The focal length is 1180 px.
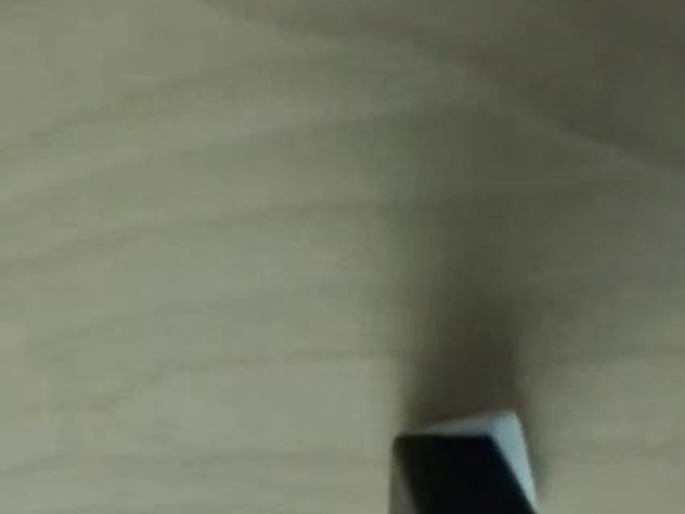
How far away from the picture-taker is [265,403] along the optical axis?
17.7cm

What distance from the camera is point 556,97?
17.6 cm

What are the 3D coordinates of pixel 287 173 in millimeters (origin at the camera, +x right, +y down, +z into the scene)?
(-8, -12, 176)

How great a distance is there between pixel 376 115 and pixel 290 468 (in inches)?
2.13

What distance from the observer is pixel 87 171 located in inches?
6.94

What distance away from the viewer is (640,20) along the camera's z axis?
17.6 cm

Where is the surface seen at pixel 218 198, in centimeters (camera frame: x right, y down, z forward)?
(-1.9, -0.9, 17.6)

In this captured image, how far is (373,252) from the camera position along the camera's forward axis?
0.580 feet

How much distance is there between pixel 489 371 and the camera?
0.581ft

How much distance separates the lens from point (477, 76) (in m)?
0.176

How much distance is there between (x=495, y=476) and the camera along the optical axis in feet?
0.502

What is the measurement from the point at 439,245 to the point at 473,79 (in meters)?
0.024

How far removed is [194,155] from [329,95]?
22 millimetres

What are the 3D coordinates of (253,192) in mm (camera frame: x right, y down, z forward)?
(-13, -9, 176)

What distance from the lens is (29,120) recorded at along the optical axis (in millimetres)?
176

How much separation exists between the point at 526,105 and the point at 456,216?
1.9 centimetres

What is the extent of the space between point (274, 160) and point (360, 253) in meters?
0.019

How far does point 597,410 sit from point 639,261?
22 millimetres
